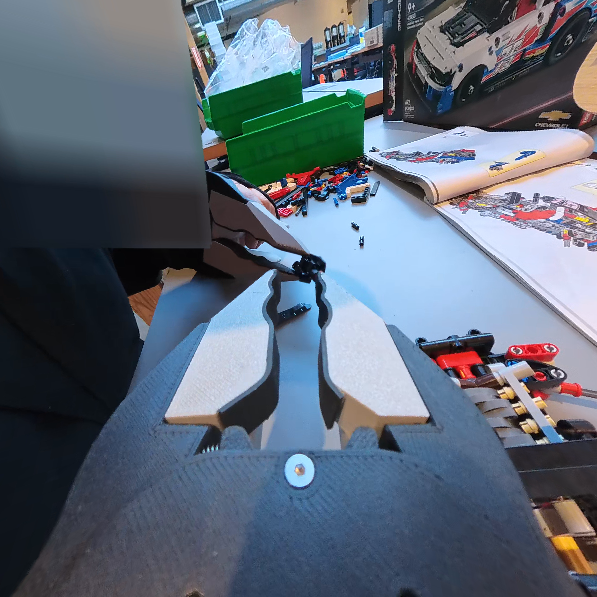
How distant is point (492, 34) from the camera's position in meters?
0.408

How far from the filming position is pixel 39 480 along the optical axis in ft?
0.518

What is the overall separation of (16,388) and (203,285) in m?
0.197

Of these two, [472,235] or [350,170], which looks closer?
[472,235]

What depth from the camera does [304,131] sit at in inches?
19.18

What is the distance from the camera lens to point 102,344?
228 millimetres

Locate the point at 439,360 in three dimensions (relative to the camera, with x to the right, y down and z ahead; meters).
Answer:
(0.085, 0.037, 0.152)

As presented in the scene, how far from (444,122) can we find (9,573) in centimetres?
82.4

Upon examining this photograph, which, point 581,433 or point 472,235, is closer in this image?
point 581,433

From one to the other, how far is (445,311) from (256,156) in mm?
481

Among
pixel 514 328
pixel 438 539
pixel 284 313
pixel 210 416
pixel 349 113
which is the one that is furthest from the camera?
pixel 349 113

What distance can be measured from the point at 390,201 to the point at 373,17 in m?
5.495

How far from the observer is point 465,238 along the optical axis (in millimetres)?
268

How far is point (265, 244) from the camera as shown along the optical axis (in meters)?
0.375

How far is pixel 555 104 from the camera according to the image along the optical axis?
1.222 feet

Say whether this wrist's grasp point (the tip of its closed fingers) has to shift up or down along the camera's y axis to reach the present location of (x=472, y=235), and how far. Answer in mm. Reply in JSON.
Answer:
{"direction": "up", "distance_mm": 52}

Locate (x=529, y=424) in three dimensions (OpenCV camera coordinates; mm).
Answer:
(105, 58, 114)

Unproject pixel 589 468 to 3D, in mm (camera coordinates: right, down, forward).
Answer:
(100, 58, 86)

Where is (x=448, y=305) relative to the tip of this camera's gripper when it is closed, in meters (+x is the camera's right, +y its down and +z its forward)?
(0.127, 0.020, 0.059)

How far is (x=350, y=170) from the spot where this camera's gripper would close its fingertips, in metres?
0.413

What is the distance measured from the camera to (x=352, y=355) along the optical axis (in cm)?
8.1

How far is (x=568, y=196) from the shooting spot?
26.4cm

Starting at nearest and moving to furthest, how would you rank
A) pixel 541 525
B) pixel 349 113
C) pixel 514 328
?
pixel 541 525 < pixel 514 328 < pixel 349 113

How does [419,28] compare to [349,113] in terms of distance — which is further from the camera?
[419,28]

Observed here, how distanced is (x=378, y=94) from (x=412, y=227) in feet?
2.241

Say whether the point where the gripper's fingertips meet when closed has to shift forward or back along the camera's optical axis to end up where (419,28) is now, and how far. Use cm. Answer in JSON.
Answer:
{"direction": "forward", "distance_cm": 35.7}
